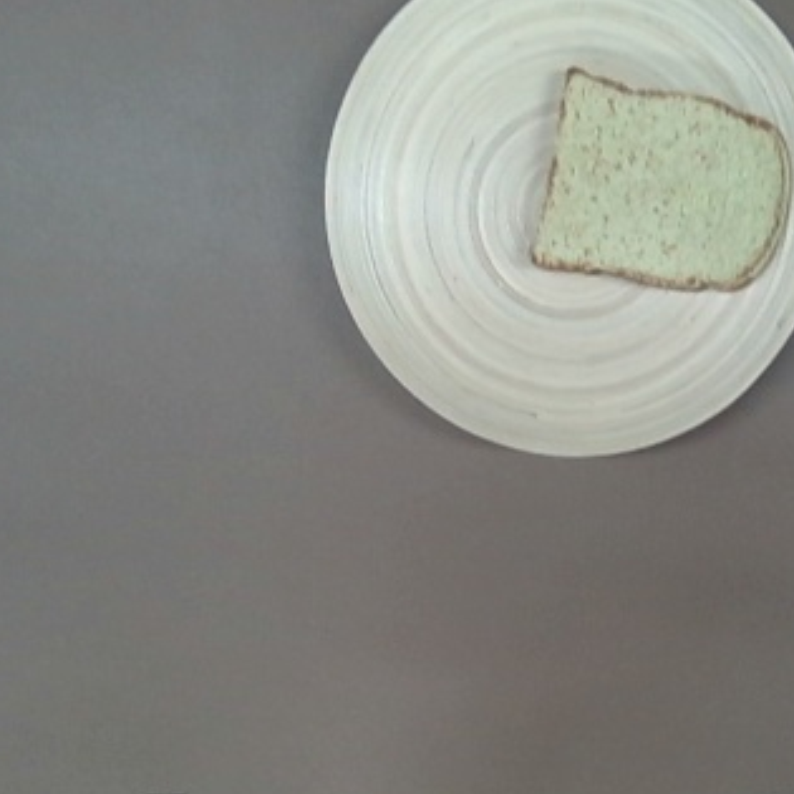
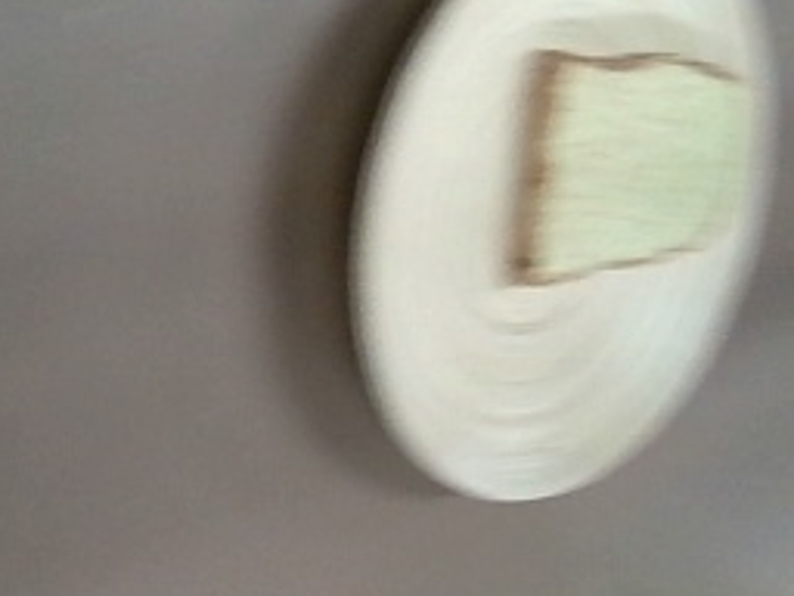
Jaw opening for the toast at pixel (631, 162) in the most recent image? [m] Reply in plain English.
Approximately 0.108 m.
